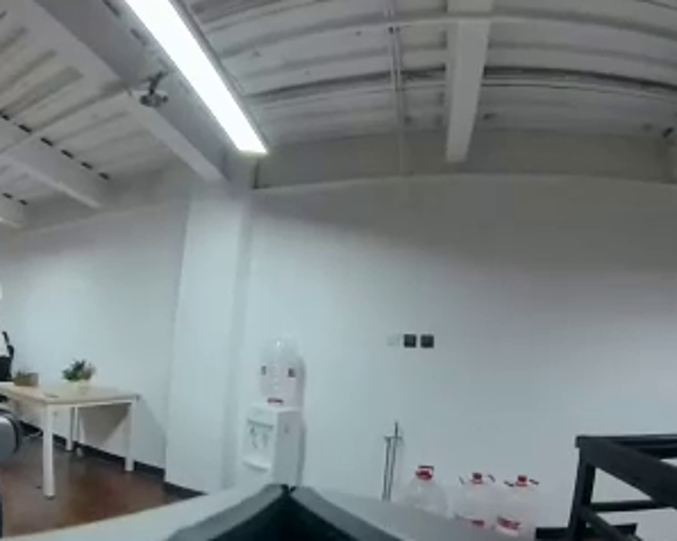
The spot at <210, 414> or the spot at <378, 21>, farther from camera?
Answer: The spot at <210, 414>.
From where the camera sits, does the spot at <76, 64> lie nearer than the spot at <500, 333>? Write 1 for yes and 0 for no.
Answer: 1
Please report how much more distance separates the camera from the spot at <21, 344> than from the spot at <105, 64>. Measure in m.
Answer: 1.53 m.
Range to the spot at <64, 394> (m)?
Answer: 1.98 m.
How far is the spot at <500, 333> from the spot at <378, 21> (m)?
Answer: 1.89 m.
